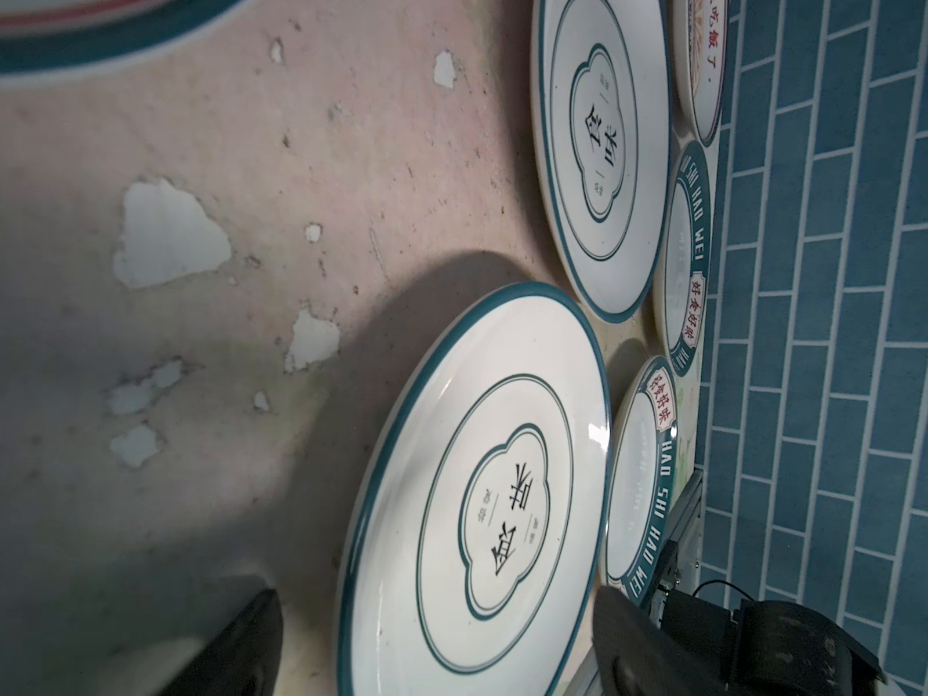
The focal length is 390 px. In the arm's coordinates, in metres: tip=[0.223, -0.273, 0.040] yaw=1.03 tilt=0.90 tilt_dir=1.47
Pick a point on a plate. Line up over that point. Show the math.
Plate: pixel (467, 569)
Spot straight below the gripper: (376, 572)
Error right in the picture ≈ 0.048 m
Error up in the picture ≈ -0.024 m
Picture right, in the arm's axes = (cos(yaw), sin(yaw)) = (cos(1.03), sin(1.03)) = (0.515, 0.857)
Picture up, in the arm's axes = (-sin(yaw), cos(yaw)) = (-0.857, 0.515)
Move = error right · picture right + error up · picture up = 0.048 · (0.515, 0.857) + (-0.024) · (-0.857, 0.515) = (0.045, 0.029) m
Goal = tip + move = (0.223, -0.273) + (0.045, 0.029) = (0.268, -0.244) m
Distance to move = √(0.045² + 0.029²) = 0.054 m
Lined up before moving (within 0.02 m)? 0.054 ≥ 0.02, so no
